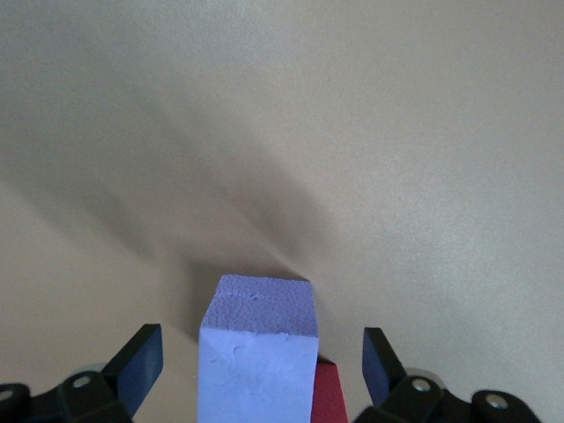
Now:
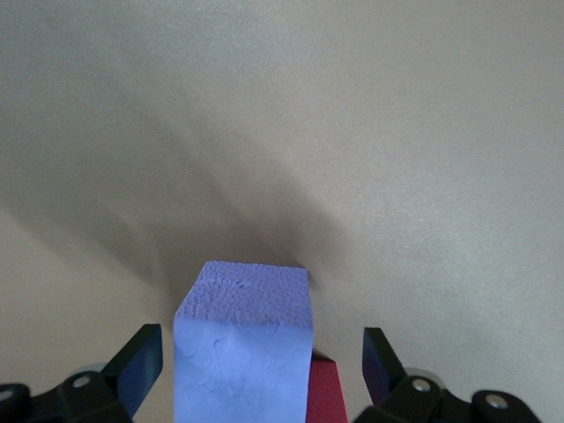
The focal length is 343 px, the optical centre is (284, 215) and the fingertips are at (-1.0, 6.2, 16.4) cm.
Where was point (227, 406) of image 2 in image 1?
[244, 403]
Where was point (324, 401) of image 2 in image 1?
[326, 400]
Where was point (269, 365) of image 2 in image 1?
[280, 368]
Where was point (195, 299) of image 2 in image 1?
[216, 310]
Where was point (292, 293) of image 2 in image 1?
[299, 305]
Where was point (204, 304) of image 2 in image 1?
[225, 315]
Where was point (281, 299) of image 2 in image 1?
[290, 310]
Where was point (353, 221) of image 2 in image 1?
[349, 221]
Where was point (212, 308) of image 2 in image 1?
[232, 319]
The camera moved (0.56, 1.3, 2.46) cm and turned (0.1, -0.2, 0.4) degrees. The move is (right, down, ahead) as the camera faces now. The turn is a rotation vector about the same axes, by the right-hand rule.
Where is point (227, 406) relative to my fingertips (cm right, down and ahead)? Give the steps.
Same point in image 1: (244, 403)
Lens distortion: small
Without the rotation = (244, 403) rotated by (-0.1, 0.2, -0.4) degrees = (246, 404)
Shift in x = 246 - 227 = 19 px
Pixels from centre = 246 - 284 = -38 px
Depth = (focal length · move right - pixels from centre · move ahead) / shift = (343 · 0.56 - (-38) · 2.46) / 19 = (192.08 - (-93.48)) / 19 = 285.56 / 19 = 15.0 cm
Right of the camera = (x - centre x) · depth / focal length = (227 - 284) · 15.0 / 343 = -2.5 cm
Down from the camera = (y - centre y) · depth / focal length = (406 - 215) · 15.0 / 343 = 8.4 cm
Offset = (right, down, depth) - fingertips = (-2.5, 8.4, 15.0) - (-1.0, 6.2, 16.4) = (-1.5, 2.2, -1.4) cm
Between the fingers? no
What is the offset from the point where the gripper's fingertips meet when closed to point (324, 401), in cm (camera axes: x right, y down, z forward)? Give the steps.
Same point in image 1: (326, 400)
Lens distortion: small
Without the rotation = (326, 400) rotated by (-0.1, 0.2, -0.4) degrees = (329, 401)
Shift in x = 329 - 324 = 5 px, too small to triangulate
Depth ≈ 17.5 cm
Right of the camera = (x - centre x) · depth / focal length = (324 - 284) · 17.5 / 343 = 2.0 cm
Down from the camera = (y - centre y) · depth / focal length = (401 - 215) · 17.5 / 343 = 9.5 cm
Offset = (right, down, depth) - fingertips = (2.0, 9.5, 17.5) - (-1.0, 6.2, 16.4) = (3.0, 3.3, 1.1) cm
Between the fingers? no
